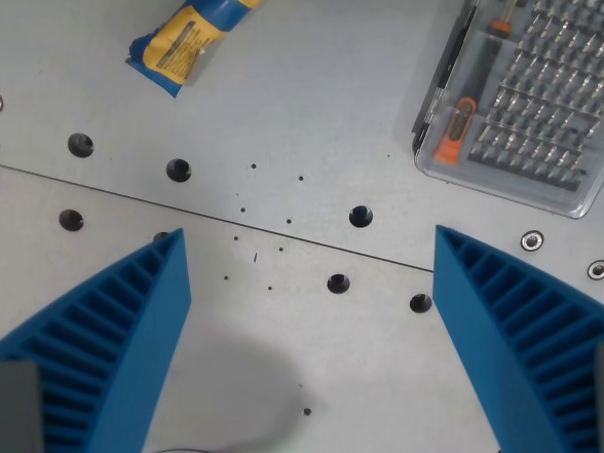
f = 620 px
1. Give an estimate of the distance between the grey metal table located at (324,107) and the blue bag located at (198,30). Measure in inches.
Somewhere around 4.1 in.
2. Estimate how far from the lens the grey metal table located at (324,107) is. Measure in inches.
It's about 17.5 in away.
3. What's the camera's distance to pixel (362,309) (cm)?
That's 51.6 cm.
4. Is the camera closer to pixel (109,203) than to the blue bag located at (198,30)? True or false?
False.
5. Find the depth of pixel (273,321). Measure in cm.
About 52.3 cm from the camera.
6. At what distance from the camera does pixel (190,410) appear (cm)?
That's 56.3 cm.
